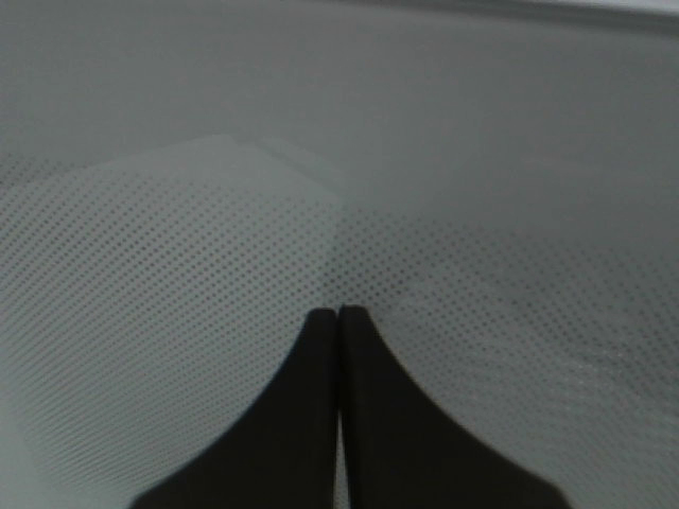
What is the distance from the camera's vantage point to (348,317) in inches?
4.41

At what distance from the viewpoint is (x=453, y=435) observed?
0.231ft

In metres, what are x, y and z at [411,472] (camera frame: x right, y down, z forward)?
(0.009, 0.028, 0.061)

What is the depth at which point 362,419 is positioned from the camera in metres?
0.07

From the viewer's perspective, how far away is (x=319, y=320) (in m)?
0.11

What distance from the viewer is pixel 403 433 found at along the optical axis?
71 millimetres

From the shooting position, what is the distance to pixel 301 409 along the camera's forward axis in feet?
0.26

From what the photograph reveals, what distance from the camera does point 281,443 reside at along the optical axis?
69 mm

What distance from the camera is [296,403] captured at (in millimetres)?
80

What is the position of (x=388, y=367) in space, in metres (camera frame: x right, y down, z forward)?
(0.009, 0.024, 0.091)

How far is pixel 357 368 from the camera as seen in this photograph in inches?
3.56

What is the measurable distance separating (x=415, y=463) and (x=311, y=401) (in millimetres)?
22

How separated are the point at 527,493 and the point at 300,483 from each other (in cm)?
2.4

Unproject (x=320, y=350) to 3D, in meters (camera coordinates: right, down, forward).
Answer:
(-0.003, 0.022, 0.097)
